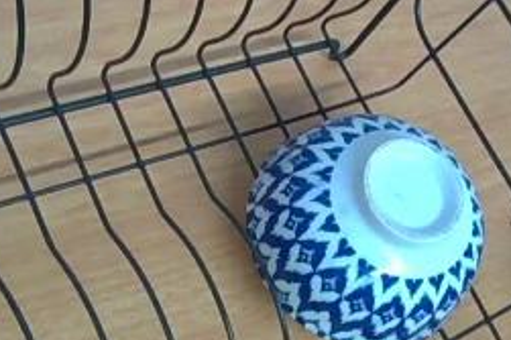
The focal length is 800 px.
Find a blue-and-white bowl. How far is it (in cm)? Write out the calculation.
Location: (363, 210)
Endpoints: (317, 129), (422, 338)
Size in the image = sqrt((422 - 317)^2 + (338 - 129)^2) = 234 px
Physical size ≈ 10.5 cm
Distance from the camera = focal length * physical size / size in the image = 800 * 10.5 / 234 = 35.9 cm
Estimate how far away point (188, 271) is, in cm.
37.2
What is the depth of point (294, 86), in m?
0.446
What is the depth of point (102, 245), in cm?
36.1
